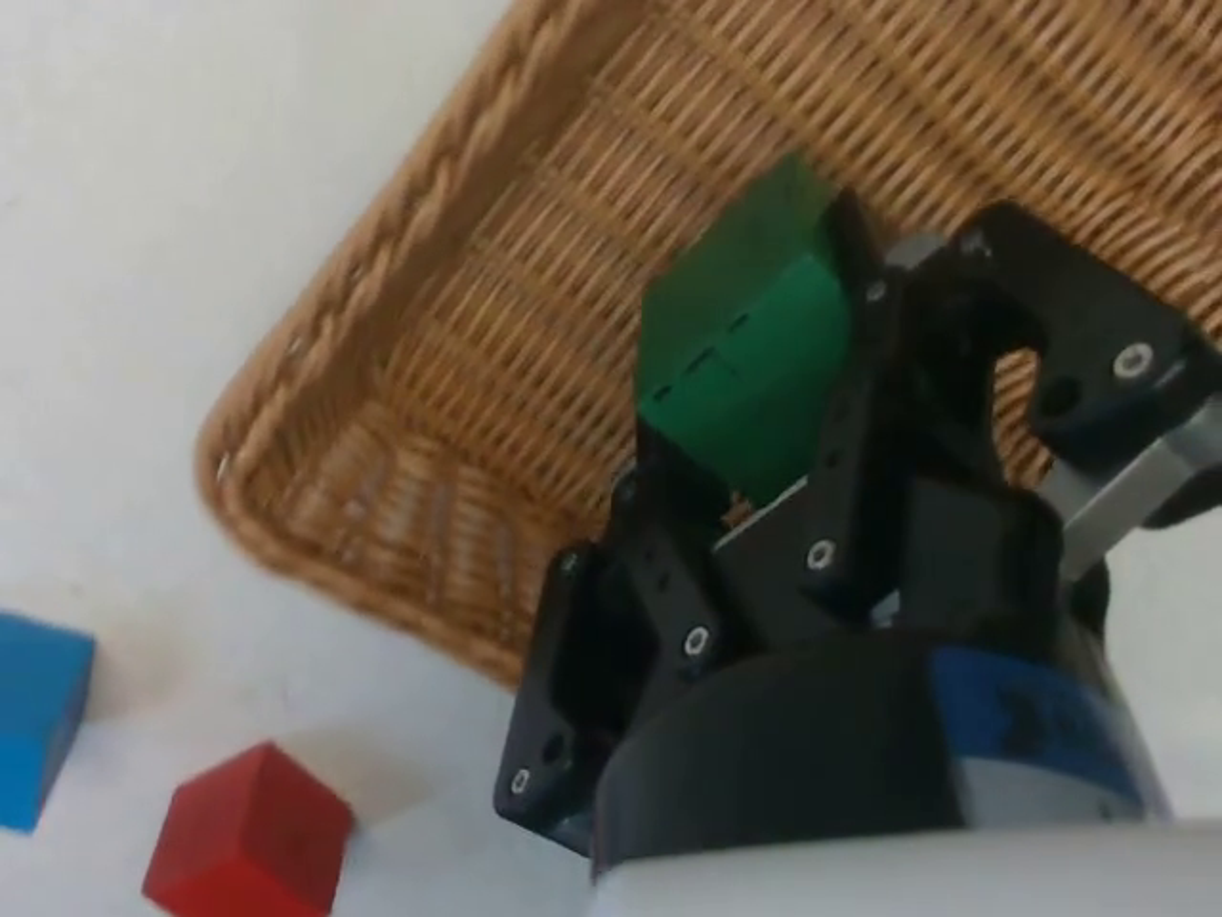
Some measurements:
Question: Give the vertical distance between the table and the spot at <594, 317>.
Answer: It's 0.016 meters up.

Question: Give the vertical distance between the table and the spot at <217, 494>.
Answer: Its height is 0.069 meters.

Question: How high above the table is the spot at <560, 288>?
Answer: It's 0.016 meters up.

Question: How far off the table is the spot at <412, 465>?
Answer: Its height is 0.026 meters.

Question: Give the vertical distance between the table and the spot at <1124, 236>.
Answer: Its height is 0.015 meters.

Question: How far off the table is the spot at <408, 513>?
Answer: It's 0.040 meters up.

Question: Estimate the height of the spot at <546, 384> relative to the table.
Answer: Its height is 0.017 meters.

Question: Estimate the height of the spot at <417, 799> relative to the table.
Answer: Its height is 0.000 meters.

